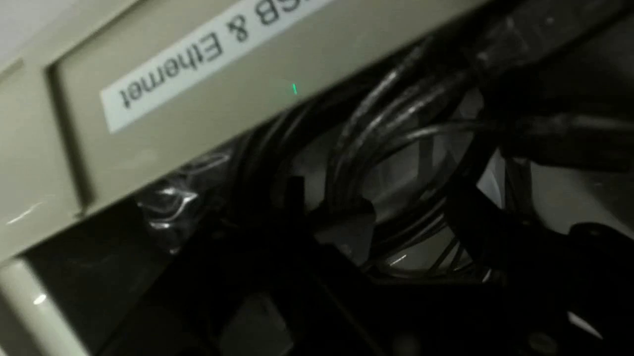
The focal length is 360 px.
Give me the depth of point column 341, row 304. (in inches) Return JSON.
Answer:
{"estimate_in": 3.0}
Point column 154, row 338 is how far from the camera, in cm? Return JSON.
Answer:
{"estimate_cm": 7.5}
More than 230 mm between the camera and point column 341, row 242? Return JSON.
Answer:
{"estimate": false}
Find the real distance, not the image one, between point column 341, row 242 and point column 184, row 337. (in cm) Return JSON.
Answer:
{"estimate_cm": 7.4}
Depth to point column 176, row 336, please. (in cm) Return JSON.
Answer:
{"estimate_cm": 7.6}
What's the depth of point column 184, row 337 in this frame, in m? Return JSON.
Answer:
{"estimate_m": 0.076}
